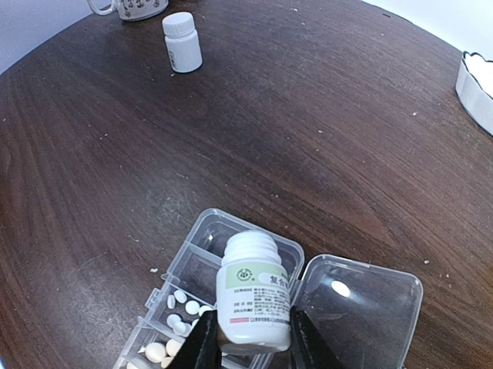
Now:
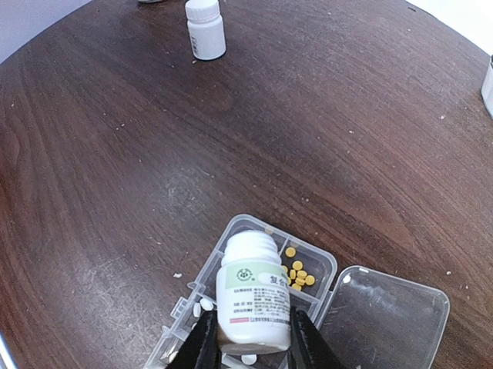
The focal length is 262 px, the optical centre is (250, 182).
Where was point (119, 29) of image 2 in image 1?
[104, 47]
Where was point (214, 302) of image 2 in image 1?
[187, 294]
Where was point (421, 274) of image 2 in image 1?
[397, 264]
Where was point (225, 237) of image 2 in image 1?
[196, 232]
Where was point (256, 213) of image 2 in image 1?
[228, 209]
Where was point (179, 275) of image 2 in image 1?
[155, 270]
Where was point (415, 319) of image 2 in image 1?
[393, 309]
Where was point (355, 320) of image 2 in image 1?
[329, 311]
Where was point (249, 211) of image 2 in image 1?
[220, 208]
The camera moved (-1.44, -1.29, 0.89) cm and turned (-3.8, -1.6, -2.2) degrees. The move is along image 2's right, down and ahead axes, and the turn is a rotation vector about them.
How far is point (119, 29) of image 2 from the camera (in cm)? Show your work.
In image 1: (104, 47)
Lens distortion: too large to triangulate
Depth by eye ≈ 28.0 cm
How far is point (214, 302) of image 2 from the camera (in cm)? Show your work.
In image 1: (187, 294)
Lens distortion: too large to triangulate
Depth by eye ≈ 13.2 cm
